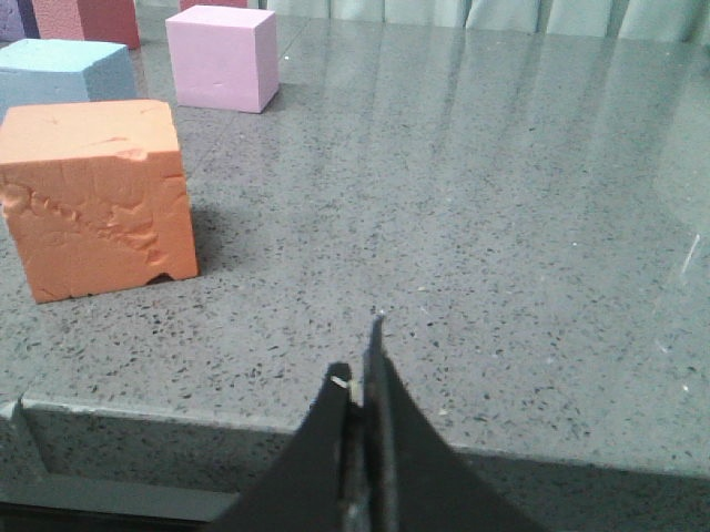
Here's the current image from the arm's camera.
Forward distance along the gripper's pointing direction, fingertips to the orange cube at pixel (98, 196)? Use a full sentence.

The forward distance from the fingertips along the gripper's pointing direction to the orange cube at pixel (98, 196) is 10 cm.

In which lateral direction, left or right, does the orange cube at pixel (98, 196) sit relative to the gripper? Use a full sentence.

The lateral correction needed for the orange cube at pixel (98, 196) is to the left.

